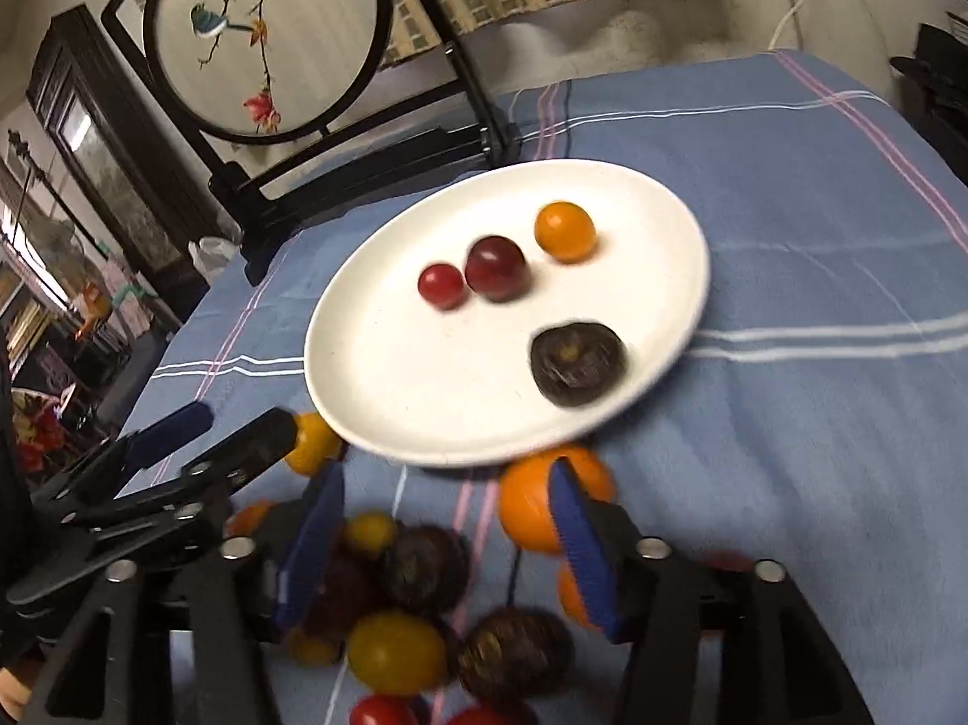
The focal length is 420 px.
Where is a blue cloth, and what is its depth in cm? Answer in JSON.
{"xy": [763, 422], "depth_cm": 14.6}
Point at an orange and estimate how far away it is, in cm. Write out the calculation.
Pixel: (565, 233)
Opposite edges: (542, 208), (589, 255)
Span in the image = √((589 − 542)² + (255 − 208)²) = 66 px
True span ≈ 4.0 cm
Distance = focal length × true span / span in the image = 420 × 4.0 / 66 = 25.5 cm
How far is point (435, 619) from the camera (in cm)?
15.7
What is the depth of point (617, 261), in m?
0.238
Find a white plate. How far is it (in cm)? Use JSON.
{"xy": [412, 382], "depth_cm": 25.1}
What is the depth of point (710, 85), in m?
0.339
